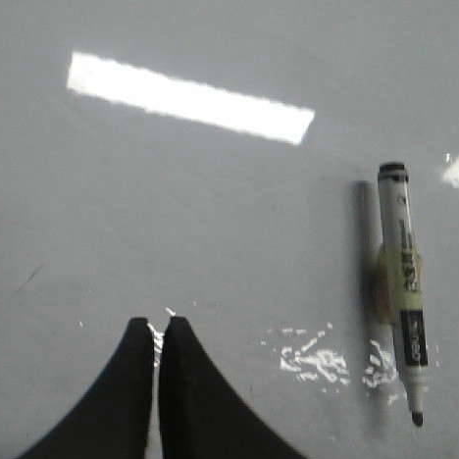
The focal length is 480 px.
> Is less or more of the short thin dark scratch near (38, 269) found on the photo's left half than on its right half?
More.
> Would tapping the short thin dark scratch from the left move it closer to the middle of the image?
Yes.
